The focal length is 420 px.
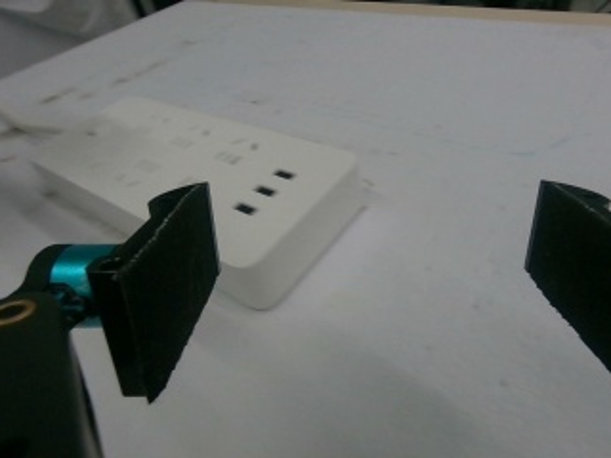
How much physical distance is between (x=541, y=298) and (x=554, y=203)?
8.4 centimetres

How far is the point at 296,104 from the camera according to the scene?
32.7cm

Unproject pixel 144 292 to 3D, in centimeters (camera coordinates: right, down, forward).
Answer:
(-2.8, 1.1, 7.5)

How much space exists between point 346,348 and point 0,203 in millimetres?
279

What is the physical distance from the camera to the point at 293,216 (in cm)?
18.4

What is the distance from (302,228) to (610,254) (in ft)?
0.406

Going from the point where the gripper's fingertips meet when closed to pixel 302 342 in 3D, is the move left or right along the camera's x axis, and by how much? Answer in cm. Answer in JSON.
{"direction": "left", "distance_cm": 1.9}

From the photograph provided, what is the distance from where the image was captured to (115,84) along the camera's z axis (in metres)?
0.439

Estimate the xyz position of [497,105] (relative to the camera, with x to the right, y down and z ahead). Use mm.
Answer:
(128, -83, 267)

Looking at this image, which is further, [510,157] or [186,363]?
[510,157]

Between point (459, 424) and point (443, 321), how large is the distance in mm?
40

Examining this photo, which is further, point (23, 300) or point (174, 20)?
point (174, 20)

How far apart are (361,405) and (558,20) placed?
381 mm

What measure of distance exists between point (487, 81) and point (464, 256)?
17.4 centimetres

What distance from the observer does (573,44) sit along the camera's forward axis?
308 millimetres

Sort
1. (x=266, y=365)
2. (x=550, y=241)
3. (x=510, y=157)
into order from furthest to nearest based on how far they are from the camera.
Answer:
(x=510, y=157)
(x=266, y=365)
(x=550, y=241)

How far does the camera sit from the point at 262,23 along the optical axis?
1.630 feet

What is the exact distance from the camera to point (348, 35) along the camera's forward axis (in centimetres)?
41.5

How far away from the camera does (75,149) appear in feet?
0.907

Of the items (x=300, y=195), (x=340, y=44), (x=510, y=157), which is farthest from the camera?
(x=340, y=44)

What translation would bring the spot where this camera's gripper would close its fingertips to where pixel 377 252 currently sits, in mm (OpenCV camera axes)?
(17, 5, 87)

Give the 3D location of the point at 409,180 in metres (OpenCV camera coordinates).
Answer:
(0.059, -0.028, 0.232)

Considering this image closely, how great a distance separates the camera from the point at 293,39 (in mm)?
436

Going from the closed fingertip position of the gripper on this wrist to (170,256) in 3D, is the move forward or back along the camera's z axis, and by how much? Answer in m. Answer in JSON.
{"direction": "back", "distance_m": 0.026}

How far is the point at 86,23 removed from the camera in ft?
5.409

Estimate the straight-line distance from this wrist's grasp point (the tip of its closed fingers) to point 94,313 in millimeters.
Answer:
66

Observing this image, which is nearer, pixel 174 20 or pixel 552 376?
pixel 552 376
